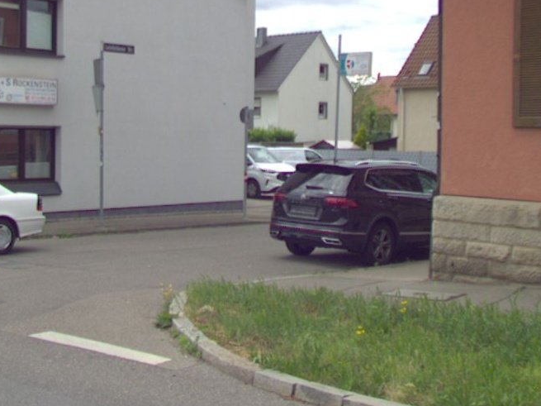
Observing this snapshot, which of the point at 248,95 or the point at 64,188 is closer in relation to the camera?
the point at 64,188

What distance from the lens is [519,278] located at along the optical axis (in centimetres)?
977

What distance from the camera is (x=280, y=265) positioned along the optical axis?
12330mm

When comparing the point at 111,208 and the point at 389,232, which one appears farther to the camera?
the point at 111,208

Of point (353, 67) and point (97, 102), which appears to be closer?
point (97, 102)

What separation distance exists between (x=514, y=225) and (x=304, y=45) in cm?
4849

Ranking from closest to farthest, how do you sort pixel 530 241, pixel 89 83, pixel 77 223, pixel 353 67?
1. pixel 530 241
2. pixel 77 223
3. pixel 89 83
4. pixel 353 67

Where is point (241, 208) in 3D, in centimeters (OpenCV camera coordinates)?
(-91, 16, 2428)

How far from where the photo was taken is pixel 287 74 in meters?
55.1

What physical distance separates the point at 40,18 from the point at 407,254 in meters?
10.3

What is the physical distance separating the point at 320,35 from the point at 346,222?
153 feet

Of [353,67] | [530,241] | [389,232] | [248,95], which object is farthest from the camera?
[353,67]

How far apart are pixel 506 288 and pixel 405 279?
1.22 m

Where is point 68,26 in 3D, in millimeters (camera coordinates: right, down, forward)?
(-4852, -4119, 19193)

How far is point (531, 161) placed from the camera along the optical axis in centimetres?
967

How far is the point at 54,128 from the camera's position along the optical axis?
63.4 ft

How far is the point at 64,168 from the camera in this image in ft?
63.6

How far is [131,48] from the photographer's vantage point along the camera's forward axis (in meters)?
19.0

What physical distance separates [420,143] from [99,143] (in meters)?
26.6

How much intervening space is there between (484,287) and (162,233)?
9852mm

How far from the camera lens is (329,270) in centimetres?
1144

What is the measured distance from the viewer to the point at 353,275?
1078 centimetres

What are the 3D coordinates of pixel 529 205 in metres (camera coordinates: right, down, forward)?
(2.84, 0.01, 9.63)
